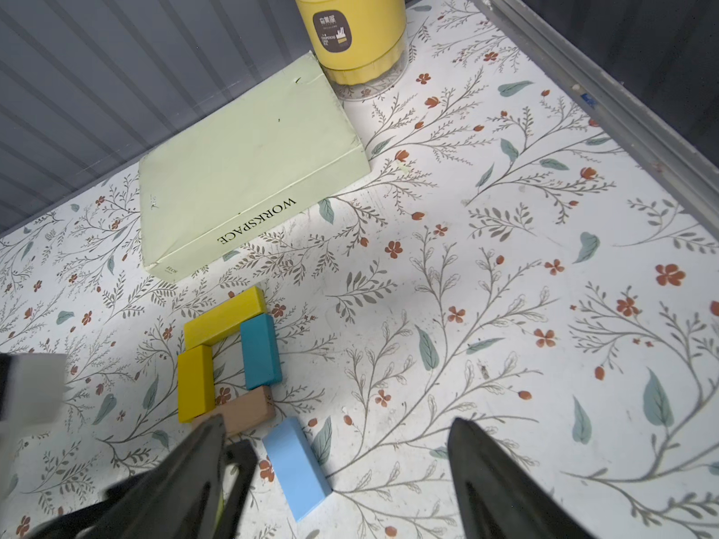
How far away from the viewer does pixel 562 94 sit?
12.23 inches

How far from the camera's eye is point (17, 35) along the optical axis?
0.348 metres

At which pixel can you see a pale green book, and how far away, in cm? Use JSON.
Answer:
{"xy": [249, 158], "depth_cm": 33.9}

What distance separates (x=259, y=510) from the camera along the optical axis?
24.1cm

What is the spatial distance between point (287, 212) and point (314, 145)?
7.4 centimetres

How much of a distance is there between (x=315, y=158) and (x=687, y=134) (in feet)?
1.170

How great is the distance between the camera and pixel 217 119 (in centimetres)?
38.1

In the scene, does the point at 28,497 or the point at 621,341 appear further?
the point at 28,497

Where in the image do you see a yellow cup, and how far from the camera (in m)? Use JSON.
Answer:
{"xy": [352, 37], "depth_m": 0.314}

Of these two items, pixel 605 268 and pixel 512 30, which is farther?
pixel 512 30

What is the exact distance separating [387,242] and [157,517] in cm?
26.1

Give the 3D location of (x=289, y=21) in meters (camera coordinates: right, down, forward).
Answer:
(-0.106, -0.345, 0.439)

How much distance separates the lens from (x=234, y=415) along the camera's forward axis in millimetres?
259

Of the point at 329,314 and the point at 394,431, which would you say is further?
the point at 329,314

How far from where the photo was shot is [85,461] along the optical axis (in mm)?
295

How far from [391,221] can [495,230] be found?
9.6 centimetres

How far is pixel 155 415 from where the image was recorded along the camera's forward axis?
29.5 cm

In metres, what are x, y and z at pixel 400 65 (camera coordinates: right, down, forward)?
(0.048, -0.230, 0.364)

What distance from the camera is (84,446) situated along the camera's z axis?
0.302m
